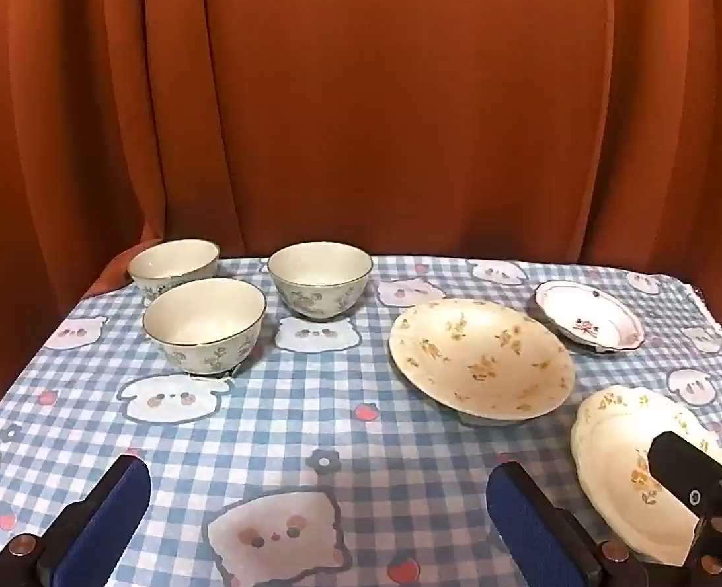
deeper object, the spot at pixel (14, 159) vs the spot at pixel (550, 528): spot at pixel (14, 159)
sensor-to-spot at pixel (412, 538) distance (centimeters): 26.0
Euclidean the spot at pixel (625, 404)–the spot at pixel (265, 532) (centimeters): 37.5
